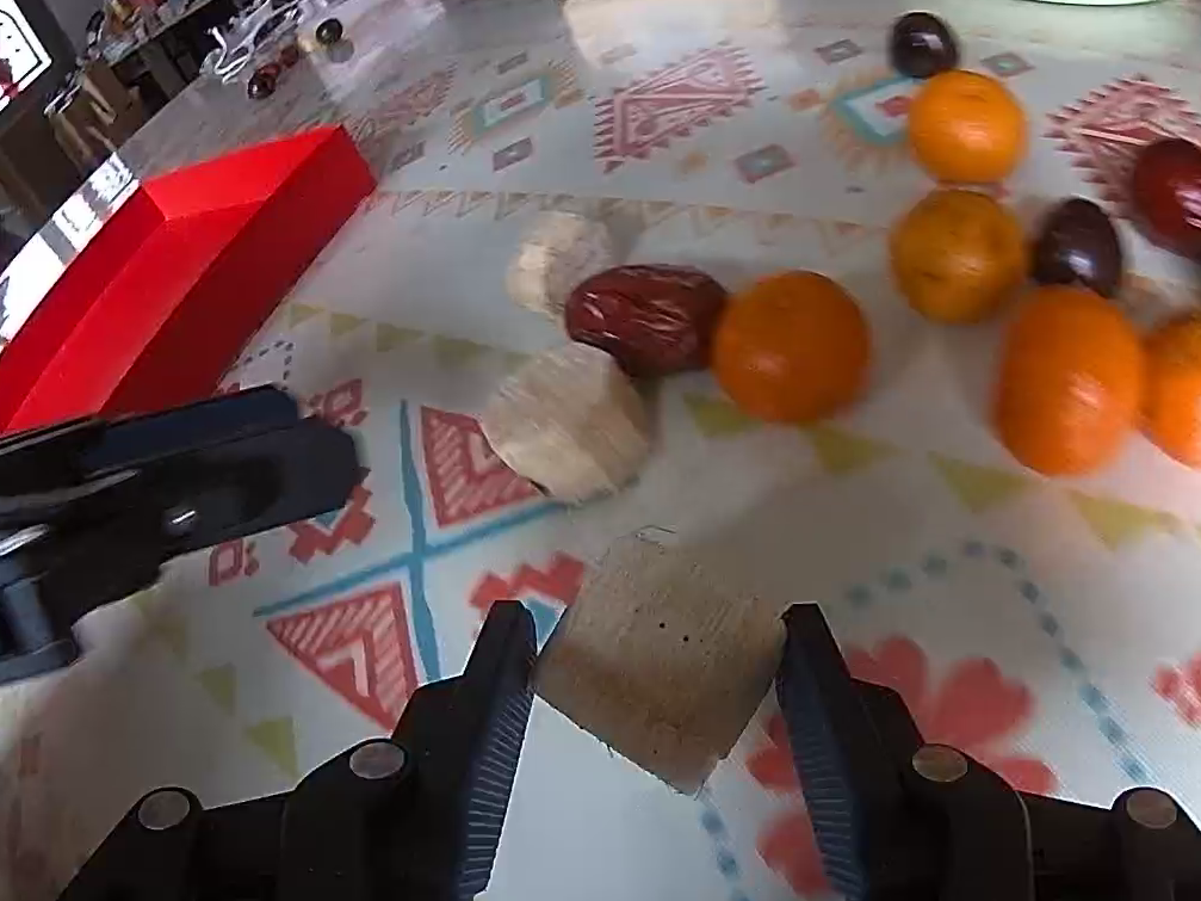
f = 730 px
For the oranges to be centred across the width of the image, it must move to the left.
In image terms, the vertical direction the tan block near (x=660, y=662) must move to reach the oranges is up.
